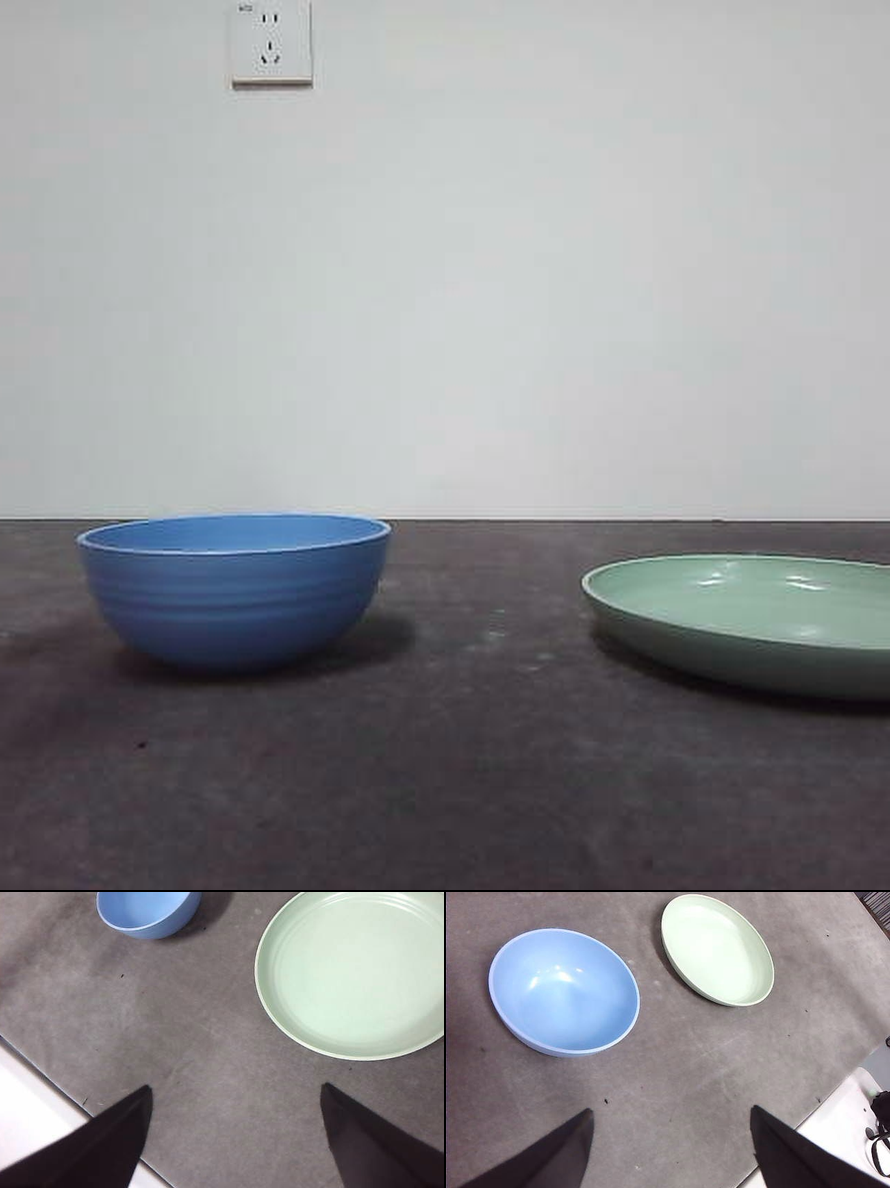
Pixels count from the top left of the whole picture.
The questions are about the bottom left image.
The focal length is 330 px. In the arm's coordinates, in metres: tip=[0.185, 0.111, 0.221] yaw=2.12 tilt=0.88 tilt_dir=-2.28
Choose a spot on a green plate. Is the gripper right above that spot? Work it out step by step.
Green plate: at (363, 964)
Going straight down, the gripper lands at: (313, 1143)
Gap right in the image: about 0.065 m
Gap up in the image: about 0.168 m
Image right, in the arm's axes = (cos(yaw), sin(yaw)) = (cos(2.12), sin(2.12)) = (-0.522, 0.853)
Image up, in the arm's axes = (-sin(yaw), cos(yaw)) = (-0.853, -0.522)
Move = gap right * image right + gap up * image up = 0.065 * (-0.522, 0.853) + 0.168 * (-0.853, -0.522) = (-0.177, -0.032) m
New position = tip + move = (0.185, 0.111) + (-0.177, -0.032) = (0.008, 0.079) m
Distance to move = sqrt((-0.177)^2 + (-0.032)^2) = 0.180 m
Lined up (within 0.02 m)? 0.180 >= 0.02, so no
